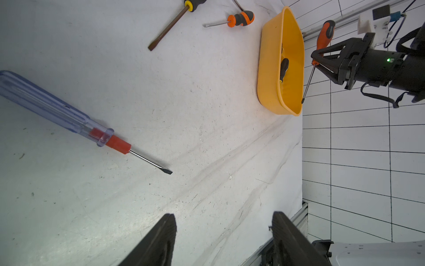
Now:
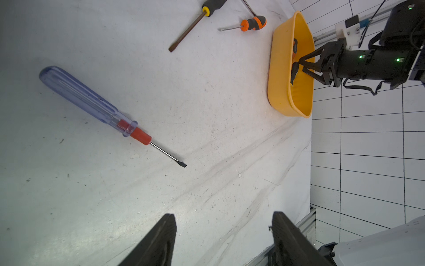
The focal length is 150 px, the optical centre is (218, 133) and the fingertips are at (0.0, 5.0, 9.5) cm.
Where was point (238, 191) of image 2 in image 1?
[229, 193]
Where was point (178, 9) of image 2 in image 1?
[157, 3]
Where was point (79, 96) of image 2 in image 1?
[40, 104]
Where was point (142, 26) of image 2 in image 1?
[116, 23]
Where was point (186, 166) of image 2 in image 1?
[172, 173]
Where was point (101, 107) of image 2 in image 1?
[69, 116]
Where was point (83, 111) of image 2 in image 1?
[47, 120]
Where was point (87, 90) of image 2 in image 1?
[50, 97]
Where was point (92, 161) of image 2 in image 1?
[62, 176]
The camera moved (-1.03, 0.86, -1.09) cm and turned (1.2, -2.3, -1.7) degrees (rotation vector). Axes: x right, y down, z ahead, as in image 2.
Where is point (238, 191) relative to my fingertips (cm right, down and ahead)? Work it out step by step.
Same point in image 1: (229, 193)
Lens distortion: small
Corrected for the turn = (229, 193) rotated by (-1.2, 2.3, 1.7) degrees = (233, 197)
Shift in y = 197 - 191 = 6 px, too small to triangulate
Depth ~ 31.7 cm
Right of the camera ~ 4.2 cm
Down from the camera ~ 11.5 cm
Offset = (right, down, depth) - fingertips = (4.2, 11.5, 31.7) - (0.0, 5.0, 9.5) = (4.2, 6.5, 22.2) cm
Would closing now pinch that exact spot? no
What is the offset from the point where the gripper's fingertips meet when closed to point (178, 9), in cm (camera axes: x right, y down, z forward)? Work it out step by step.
Same point in image 1: (157, 3)
Lens distortion: small
Corrected for the turn = (157, 3) rotated by (-1.2, 2.3, 1.7) degrees = (169, 9)
Shift in x = 169 - 178 = -9 px, too small to triangulate
Depth ~ 22.3 cm
Right of the camera ~ -6.0 cm
Down from the camera ~ -17.4 cm
Offset = (right, down, depth) - fingertips = (-6.0, -17.4, 22.3) - (0.0, 5.0, 9.5) = (-6.0, -22.4, 12.8) cm
Would closing now pinch that exact spot? no
